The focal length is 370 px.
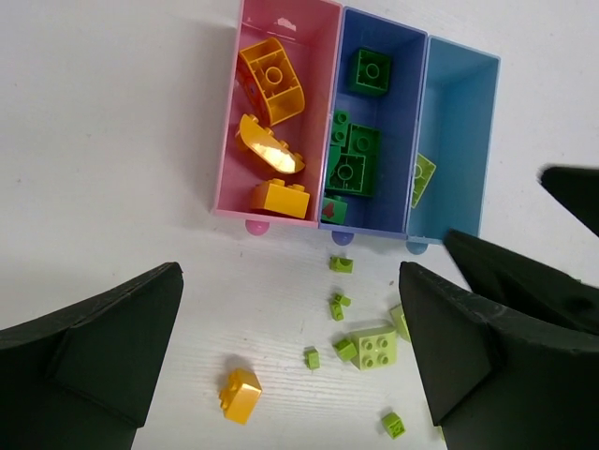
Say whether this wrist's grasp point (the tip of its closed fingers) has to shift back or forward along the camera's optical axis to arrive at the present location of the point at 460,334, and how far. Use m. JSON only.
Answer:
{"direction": "back", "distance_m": 0.055}

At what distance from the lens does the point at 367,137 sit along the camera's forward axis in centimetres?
34.4

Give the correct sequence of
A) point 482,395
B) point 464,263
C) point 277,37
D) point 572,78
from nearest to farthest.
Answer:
point 482,395 → point 464,263 → point 277,37 → point 572,78

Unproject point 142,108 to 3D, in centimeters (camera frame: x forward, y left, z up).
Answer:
(29.6, 13.0, 9.9)

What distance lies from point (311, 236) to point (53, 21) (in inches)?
10.46

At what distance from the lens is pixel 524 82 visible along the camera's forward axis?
1.355 ft

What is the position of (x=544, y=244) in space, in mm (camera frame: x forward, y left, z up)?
(429, -286, -16)

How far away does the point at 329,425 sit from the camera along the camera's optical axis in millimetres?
355

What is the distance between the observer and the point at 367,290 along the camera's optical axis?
1.188ft

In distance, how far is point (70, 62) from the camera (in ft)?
0.919

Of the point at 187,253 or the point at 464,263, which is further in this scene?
the point at 187,253

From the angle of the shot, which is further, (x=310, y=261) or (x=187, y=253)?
(x=310, y=261)

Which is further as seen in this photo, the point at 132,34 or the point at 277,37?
the point at 277,37

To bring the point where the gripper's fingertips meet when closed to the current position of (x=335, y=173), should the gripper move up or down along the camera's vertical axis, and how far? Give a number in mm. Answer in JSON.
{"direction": "up", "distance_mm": 65}

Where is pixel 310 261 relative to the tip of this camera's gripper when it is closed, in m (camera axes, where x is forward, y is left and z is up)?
(0.194, -0.013, -0.013)

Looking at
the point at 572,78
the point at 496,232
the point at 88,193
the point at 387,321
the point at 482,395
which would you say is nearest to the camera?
the point at 482,395

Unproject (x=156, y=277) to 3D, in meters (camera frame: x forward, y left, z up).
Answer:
(0.128, 0.051, -0.017)

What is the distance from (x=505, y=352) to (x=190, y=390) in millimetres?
301

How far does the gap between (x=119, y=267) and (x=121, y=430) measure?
0.713 feet

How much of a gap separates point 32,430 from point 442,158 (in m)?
0.372

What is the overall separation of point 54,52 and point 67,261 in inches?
6.31

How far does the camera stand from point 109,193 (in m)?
0.291

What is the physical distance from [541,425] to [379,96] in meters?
0.328

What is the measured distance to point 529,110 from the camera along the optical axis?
1.365 feet

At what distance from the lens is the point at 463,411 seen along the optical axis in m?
0.093

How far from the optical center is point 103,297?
104 mm

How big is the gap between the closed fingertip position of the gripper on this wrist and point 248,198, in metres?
0.182
